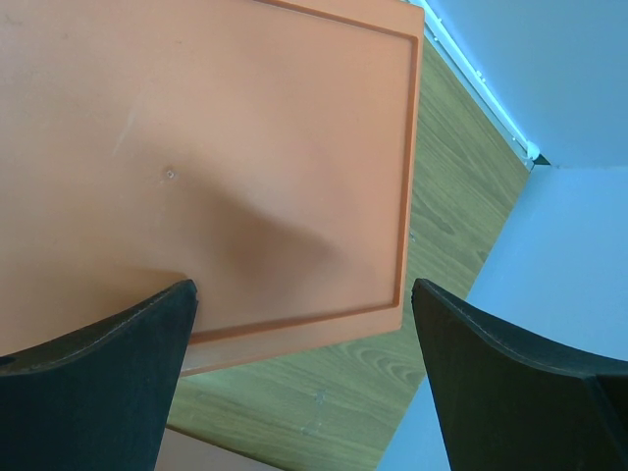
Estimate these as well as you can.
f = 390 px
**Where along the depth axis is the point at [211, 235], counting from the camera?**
0.154 m

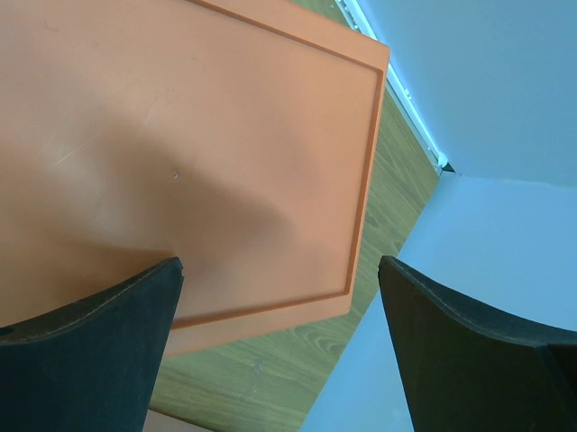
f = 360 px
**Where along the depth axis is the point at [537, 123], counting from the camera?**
0.390 m

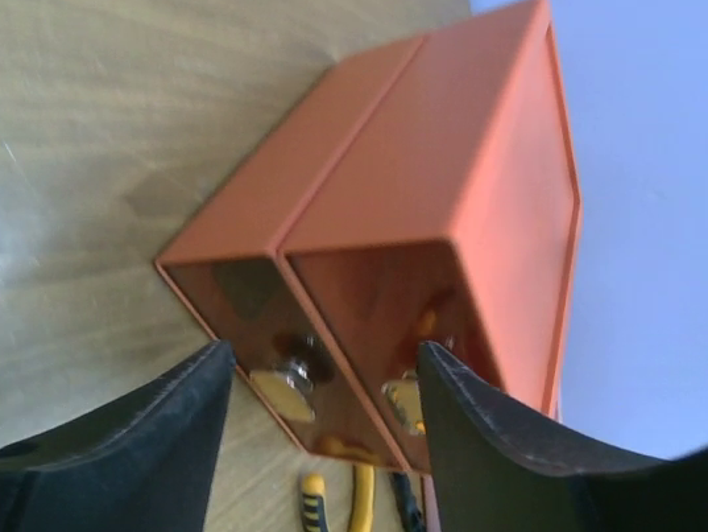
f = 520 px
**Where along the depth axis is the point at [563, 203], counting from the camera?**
0.348 m

